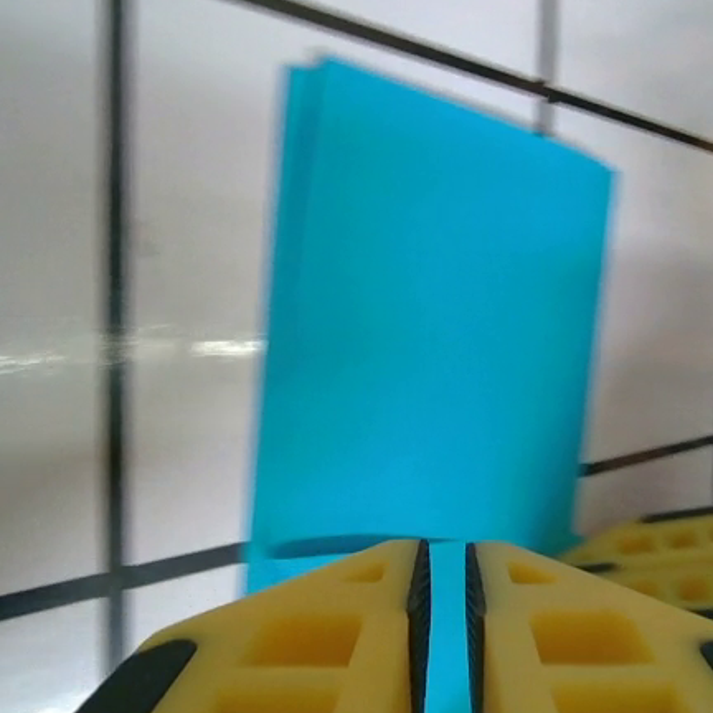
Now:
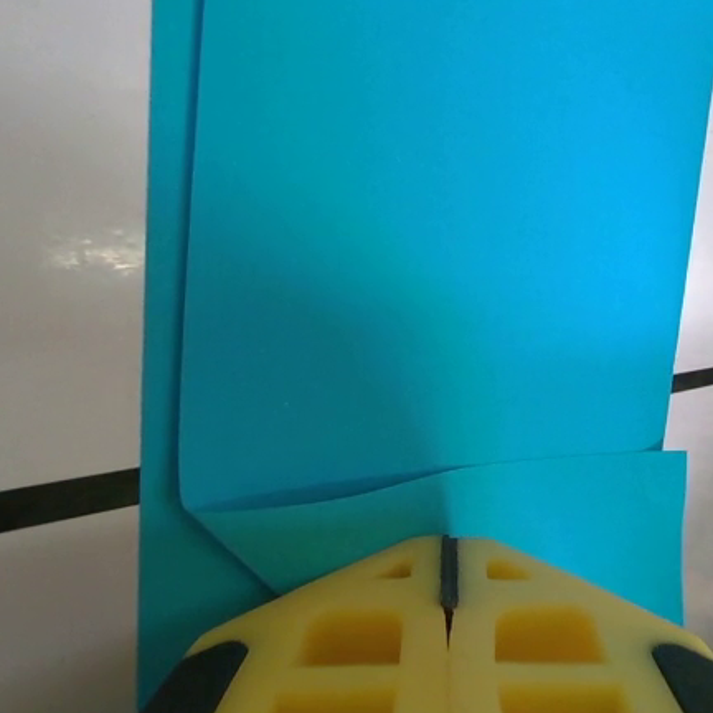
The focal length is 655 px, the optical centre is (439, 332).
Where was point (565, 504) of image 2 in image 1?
hidden
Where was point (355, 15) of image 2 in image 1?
[348, 280]
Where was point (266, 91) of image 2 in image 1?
[300, 331]
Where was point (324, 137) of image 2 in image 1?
[332, 349]
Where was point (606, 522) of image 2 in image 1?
hidden
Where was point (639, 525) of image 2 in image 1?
hidden
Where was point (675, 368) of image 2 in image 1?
[584, 460]
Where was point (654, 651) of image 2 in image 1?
on the gripper
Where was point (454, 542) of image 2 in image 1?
on the gripper
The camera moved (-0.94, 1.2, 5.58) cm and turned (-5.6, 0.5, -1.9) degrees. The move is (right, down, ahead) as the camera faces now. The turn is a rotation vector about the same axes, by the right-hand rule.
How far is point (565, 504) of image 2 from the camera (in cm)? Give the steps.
In image 1: hidden, so can't triangulate
Depth by eye: about 11.2 cm
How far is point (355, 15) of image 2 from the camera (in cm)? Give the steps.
In image 1: (348, 280)
Lens distortion: small
Without the rotation = (348, 280) rotated by (5.6, -0.5, 1.9) degrees = (344, 212)
Parallax in y = 212 - 15 = 197 px
Pixels from centre = 212 - 332 = -120 px
Depth = (focal length * move down - pixels from centre * move ahead) / parallax = (655 * 1.2 - (-120) * 5.58) / 197 = (786 - (-669.6)) / 197 = 1455.6 / 197 = 7.4 cm
